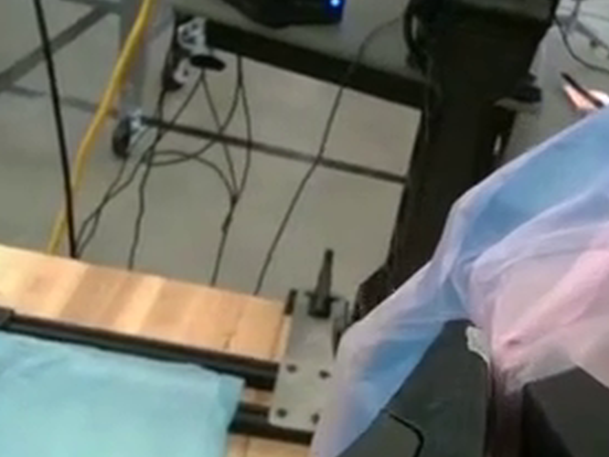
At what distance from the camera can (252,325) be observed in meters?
0.745

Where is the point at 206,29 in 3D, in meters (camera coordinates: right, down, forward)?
(-0.115, -0.243, 0.913)

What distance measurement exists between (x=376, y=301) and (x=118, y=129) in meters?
2.049

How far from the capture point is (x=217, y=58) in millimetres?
962

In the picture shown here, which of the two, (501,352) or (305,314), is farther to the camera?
(305,314)

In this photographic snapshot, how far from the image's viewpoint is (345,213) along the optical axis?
235.3 centimetres

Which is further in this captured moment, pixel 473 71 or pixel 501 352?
pixel 473 71

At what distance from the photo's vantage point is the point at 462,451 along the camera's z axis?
6.5 centimetres

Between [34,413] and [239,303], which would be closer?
[34,413]

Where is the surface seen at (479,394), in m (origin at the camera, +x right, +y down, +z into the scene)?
(0.020, 0.018, 0.077)

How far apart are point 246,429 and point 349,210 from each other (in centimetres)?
175.9

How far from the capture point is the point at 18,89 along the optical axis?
2777 mm

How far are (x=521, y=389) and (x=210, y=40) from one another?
0.887 meters

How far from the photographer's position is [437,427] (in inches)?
2.74

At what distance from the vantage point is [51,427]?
0.594m

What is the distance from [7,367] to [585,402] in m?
0.620

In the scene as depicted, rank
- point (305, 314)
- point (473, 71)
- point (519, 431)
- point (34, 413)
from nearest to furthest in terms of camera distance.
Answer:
1. point (519, 431)
2. point (473, 71)
3. point (34, 413)
4. point (305, 314)

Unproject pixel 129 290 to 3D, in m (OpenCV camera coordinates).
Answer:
(-0.172, 0.063, 0.766)

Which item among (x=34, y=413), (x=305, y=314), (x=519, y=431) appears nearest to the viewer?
(x=519, y=431)

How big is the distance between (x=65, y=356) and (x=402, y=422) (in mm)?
606

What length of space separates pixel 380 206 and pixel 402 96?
158.4 cm

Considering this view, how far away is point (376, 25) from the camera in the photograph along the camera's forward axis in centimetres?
88.3

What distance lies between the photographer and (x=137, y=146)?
2.480 m
